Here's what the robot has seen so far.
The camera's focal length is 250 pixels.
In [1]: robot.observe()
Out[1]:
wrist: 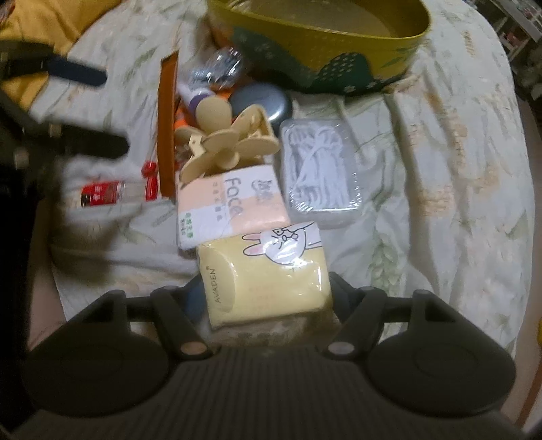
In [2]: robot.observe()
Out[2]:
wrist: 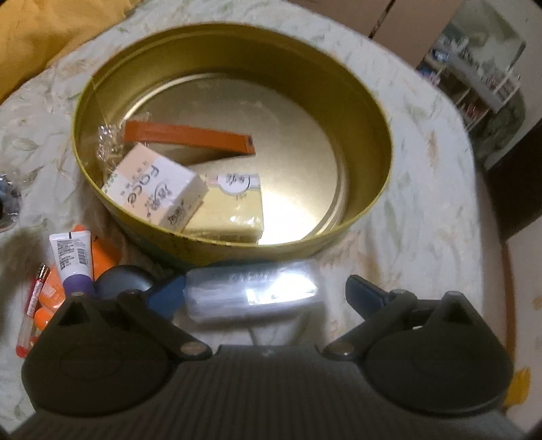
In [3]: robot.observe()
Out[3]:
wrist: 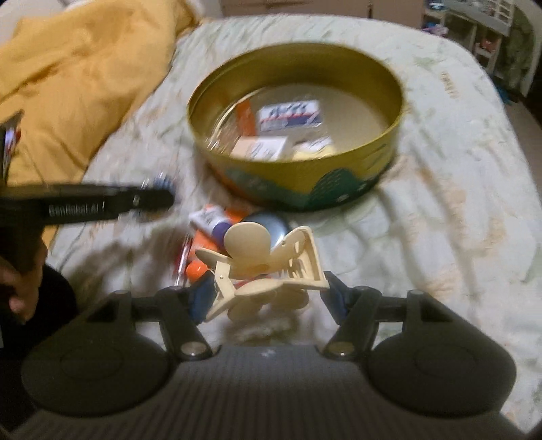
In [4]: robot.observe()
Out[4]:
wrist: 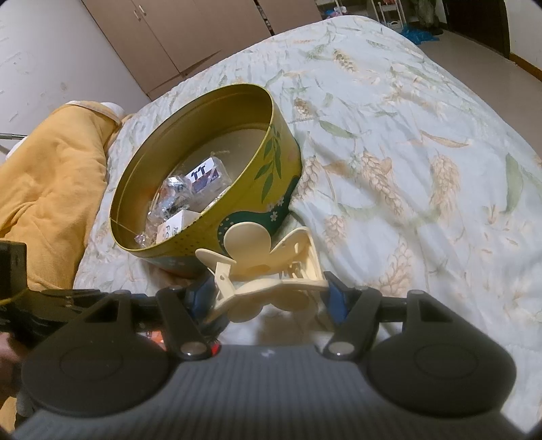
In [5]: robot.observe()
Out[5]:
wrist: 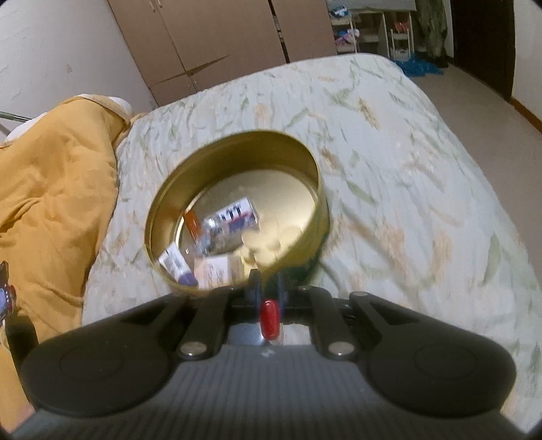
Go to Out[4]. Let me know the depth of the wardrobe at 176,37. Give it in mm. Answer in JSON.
{"answer_mm": 1543}
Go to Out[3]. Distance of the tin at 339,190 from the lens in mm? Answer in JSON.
{"answer_mm": 252}
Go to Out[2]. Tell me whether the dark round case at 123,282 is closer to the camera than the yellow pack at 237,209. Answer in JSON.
{"answer": true}
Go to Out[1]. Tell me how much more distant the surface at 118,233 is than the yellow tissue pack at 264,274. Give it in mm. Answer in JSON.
{"answer_mm": 62}
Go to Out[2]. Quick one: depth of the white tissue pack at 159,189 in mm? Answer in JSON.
{"answer_mm": 155}
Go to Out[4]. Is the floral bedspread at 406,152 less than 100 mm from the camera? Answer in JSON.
{"answer": false}
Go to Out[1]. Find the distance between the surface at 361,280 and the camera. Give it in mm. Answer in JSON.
{"answer_mm": 176}
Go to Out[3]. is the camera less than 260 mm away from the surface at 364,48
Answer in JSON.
{"answer": false}
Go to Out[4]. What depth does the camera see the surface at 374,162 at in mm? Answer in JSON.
{"answer_mm": 241}
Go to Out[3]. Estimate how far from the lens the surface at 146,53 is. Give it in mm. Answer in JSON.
{"answer_mm": 438}
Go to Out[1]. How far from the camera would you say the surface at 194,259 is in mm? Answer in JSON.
{"answer_mm": 172}
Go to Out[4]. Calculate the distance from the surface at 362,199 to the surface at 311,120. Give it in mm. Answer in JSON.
{"answer_mm": 152}
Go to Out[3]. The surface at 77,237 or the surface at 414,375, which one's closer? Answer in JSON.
{"answer": "surface at 414,375"}
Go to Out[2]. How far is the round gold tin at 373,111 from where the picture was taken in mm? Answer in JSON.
{"answer_mm": 227}
